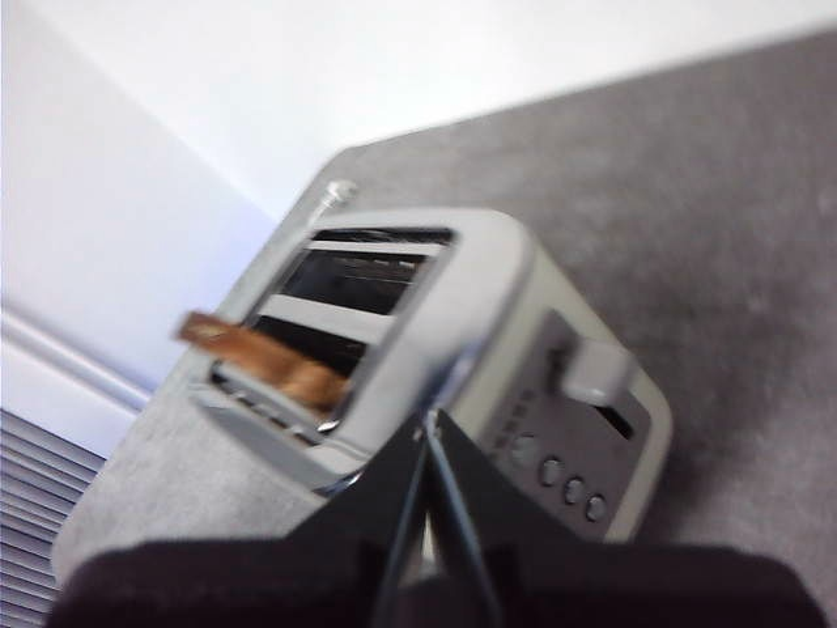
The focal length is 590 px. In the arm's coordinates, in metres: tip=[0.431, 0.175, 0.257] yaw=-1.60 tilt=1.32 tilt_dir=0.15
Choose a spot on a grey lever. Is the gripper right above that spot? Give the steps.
Grey lever: pixel (595, 373)
Spot straight below the gripper: below the picture
Gap right in the picture ≈ 0.016 m
Gap up in the picture ≈ 0.092 m
Picture right, in the arm's axes = (cos(yaw), sin(yaw)) = (cos(-1.60), sin(-1.60)) = (-0.029, -1.000)
Picture up, in the arm's axes = (-sin(yaw), cos(yaw)) = (1.000, -0.029)
Move = gap right × picture right + gap up × picture up = 0.016 × (-0.029, -1.000) + 0.092 × (1.000, -0.029) = (0.092, -0.019) m
Goal = tip + move = (0.431, 0.175) + (0.092, -0.019) = (0.523, 0.156) m
Distance to move = √(0.092² + (-0.019)²) = 0.094 m
Lined up (within 0.02 m)? 0.094 ≥ 0.02, so no
